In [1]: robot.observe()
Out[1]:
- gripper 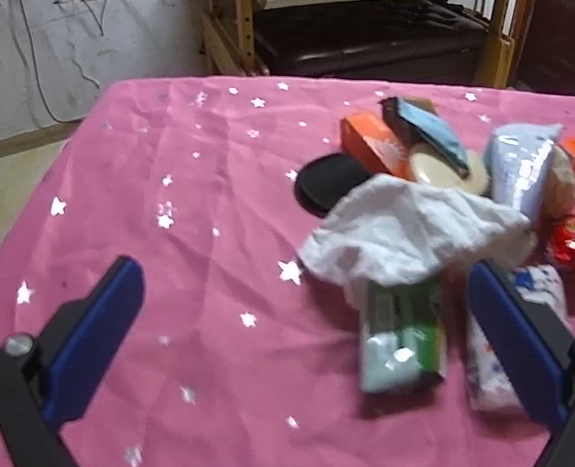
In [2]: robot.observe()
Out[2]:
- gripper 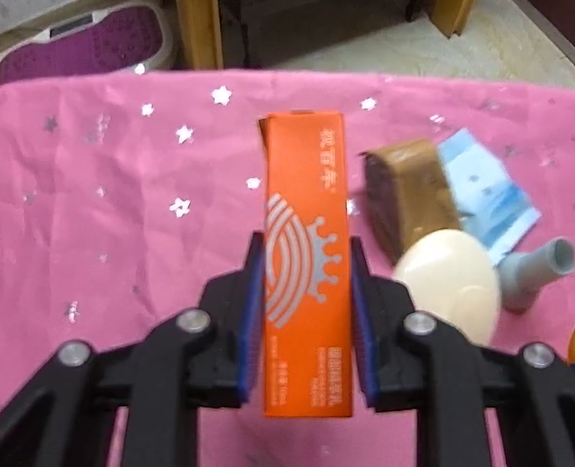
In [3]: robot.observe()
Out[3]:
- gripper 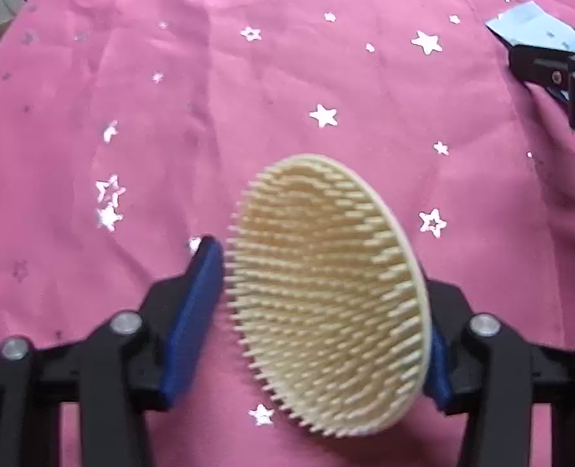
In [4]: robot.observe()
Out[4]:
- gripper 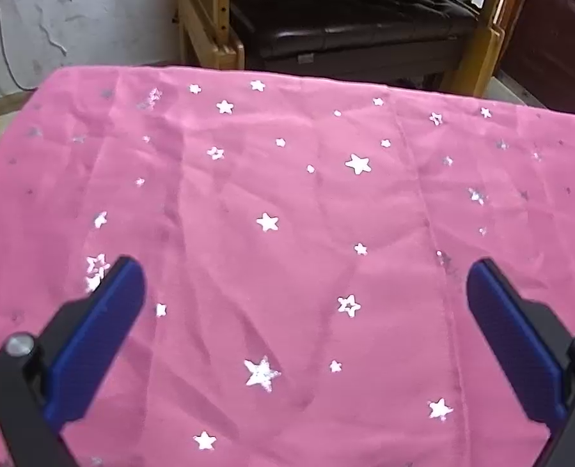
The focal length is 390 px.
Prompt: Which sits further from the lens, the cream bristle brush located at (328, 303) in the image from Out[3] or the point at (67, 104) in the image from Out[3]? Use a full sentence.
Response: Of the point at (67, 104) in the image from Out[3] and the cream bristle brush located at (328, 303) in the image from Out[3], the one farther from the camera is the point at (67, 104) in the image from Out[3].

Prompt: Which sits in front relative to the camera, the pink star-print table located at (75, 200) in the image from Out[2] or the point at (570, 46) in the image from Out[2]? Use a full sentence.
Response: When the pink star-print table located at (75, 200) in the image from Out[2] and the point at (570, 46) in the image from Out[2] are compared by distance to the camera, the closer is the pink star-print table located at (75, 200) in the image from Out[2].

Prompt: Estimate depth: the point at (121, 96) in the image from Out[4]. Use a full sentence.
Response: The photo places the point at (121, 96) in the image from Out[4] at a depth of 0.253 m.

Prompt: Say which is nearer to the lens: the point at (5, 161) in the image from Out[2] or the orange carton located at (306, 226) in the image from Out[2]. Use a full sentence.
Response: In the depth comparison of the point at (5, 161) in the image from Out[2] and the orange carton located at (306, 226) in the image from Out[2], the closer one is the orange carton located at (306, 226) in the image from Out[2].

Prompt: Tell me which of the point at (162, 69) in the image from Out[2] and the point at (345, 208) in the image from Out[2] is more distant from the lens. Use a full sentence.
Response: Comparing the point at (345, 208) in the image from Out[2] and the point at (162, 69) in the image from Out[2], the more distant object is the point at (162, 69) in the image from Out[2].

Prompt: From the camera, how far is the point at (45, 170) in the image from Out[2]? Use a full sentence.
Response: Looking through the camera, the point at (45, 170) in the image from Out[2] is about 0.199 m away.

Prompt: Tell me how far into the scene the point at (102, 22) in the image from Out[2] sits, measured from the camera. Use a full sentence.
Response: By my estimate, the point at (102, 22) in the image from Out[2] is 1.075 m from the camera.

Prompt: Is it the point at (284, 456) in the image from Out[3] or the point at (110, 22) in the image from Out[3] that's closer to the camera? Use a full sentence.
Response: Of the point at (110, 22) in the image from Out[3] and the point at (284, 456) in the image from Out[3], the one nearer the lens is the point at (284, 456) in the image from Out[3].

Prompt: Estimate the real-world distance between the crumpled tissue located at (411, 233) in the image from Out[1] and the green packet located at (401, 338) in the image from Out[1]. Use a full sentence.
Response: The distance from the crumpled tissue located at (411, 233) in the image from Out[1] to the green packet located at (401, 338) in the image from Out[1] is 0.048 m.

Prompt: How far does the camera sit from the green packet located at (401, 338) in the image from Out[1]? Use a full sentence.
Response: The estimated depth of the green packet located at (401, 338) in the image from Out[1] from the camera is 0.163 m.

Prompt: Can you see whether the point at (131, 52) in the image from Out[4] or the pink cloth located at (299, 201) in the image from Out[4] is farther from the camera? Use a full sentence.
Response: Measured from the camera, the farther of the point at (131, 52) in the image from Out[4] and the pink cloth located at (299, 201) in the image from Out[4] is the point at (131, 52) in the image from Out[4].

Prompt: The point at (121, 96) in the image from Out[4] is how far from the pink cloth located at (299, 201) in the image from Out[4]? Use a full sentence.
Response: A string stretched from the pink cloth located at (299, 201) in the image from Out[4] to the point at (121, 96) in the image from Out[4] would measure 0.154 m.

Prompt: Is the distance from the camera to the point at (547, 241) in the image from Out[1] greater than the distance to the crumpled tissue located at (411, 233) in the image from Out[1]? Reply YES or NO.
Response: YES

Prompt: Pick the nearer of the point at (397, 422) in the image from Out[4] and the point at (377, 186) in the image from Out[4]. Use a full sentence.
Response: Of the two, the point at (397, 422) in the image from Out[4] and the point at (377, 186) in the image from Out[4], the one nearest the camera is the point at (397, 422) in the image from Out[4].

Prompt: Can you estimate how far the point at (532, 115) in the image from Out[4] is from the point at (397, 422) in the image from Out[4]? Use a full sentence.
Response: A string stretched from the point at (397, 422) in the image from Out[4] to the point at (532, 115) in the image from Out[4] would measure 0.278 m.

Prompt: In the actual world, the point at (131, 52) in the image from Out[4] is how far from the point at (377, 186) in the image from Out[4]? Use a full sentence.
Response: Going straight from the point at (131, 52) in the image from Out[4] to the point at (377, 186) in the image from Out[4] covers 1.488 m.

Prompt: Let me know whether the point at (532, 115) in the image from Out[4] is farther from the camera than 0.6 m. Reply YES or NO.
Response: NO

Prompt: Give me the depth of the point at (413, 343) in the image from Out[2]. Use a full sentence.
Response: The camera sees the point at (413, 343) in the image from Out[2] at a depth of 0.077 m.

